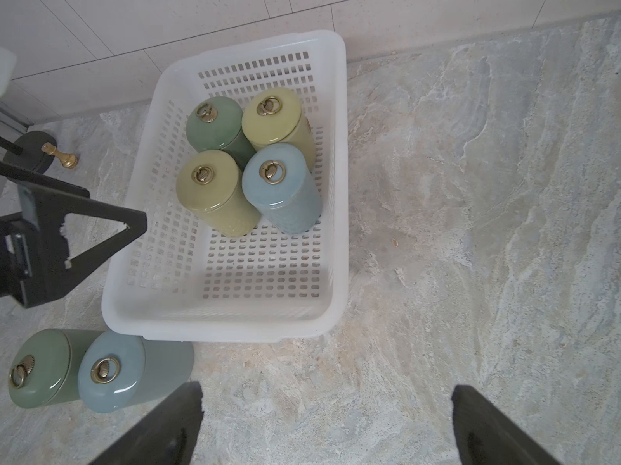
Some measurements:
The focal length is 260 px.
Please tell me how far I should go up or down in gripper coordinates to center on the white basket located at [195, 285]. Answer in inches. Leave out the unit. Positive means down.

5.3

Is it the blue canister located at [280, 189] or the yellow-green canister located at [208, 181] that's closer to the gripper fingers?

blue canister

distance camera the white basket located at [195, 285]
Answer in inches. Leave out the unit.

15.2

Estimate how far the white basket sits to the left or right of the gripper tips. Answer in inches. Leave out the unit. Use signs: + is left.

7.6

